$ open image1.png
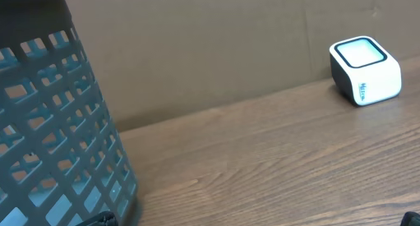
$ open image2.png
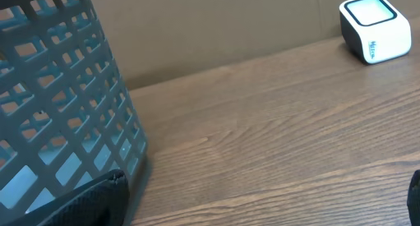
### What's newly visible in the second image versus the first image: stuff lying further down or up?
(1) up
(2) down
2

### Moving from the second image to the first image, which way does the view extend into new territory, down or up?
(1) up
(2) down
1

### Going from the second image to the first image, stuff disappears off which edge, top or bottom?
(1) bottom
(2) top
1

